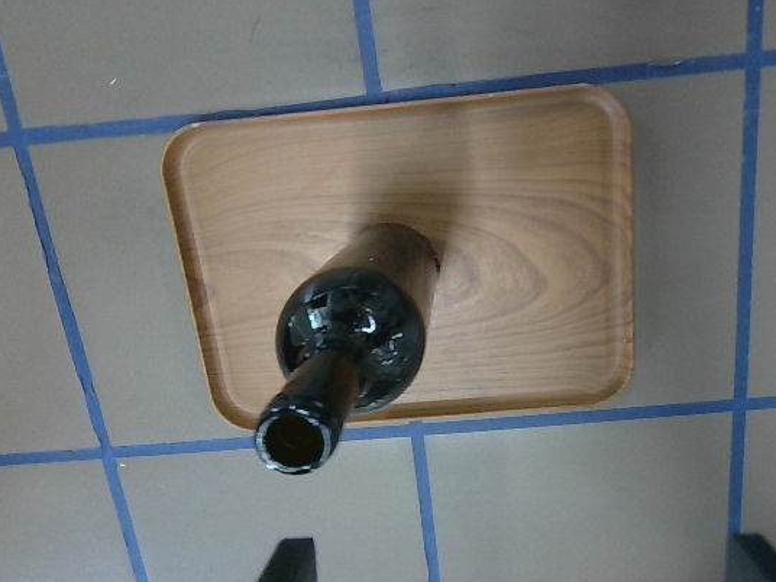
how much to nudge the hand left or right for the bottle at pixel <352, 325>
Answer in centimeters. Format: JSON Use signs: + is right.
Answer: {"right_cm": -6}
